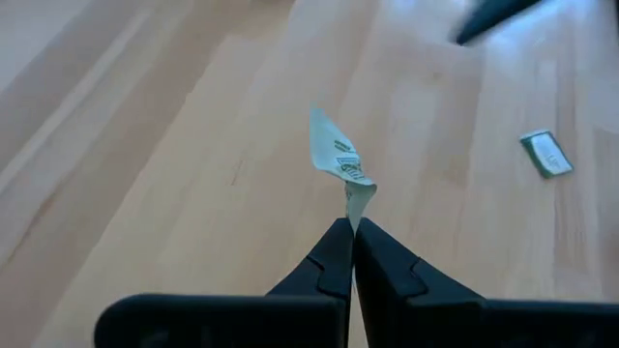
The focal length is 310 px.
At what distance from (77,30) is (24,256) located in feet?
0.714

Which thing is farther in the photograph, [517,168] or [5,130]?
[517,168]

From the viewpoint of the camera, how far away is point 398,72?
1.134 feet

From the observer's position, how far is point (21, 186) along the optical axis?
243 millimetres

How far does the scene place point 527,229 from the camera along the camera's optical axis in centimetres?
29.6

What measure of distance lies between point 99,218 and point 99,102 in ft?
0.356

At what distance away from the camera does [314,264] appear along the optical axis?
0.231 feet

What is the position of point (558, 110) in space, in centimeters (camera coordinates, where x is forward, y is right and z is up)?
(36.1, 28.7, 7.8)

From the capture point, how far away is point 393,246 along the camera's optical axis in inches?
3.15

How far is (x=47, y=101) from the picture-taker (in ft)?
0.892

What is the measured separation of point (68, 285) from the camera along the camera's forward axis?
0.729 feet

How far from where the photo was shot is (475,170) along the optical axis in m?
0.312

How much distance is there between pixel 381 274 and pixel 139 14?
37.2 centimetres

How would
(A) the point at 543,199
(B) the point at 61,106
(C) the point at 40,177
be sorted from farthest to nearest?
(A) the point at 543,199 > (B) the point at 61,106 > (C) the point at 40,177

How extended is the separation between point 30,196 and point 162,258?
114mm

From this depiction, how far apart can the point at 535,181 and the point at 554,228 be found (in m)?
0.050

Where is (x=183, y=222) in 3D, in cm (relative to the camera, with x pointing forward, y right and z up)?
(25.1, -10.4, -3.7)

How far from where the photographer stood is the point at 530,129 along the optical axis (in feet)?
1.129

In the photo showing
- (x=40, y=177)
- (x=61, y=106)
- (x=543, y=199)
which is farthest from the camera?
(x=543, y=199)

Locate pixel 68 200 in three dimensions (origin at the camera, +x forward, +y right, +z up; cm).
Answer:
(24.4, -19.2, -1.8)

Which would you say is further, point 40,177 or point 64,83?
point 64,83

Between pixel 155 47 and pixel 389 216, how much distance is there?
280 millimetres
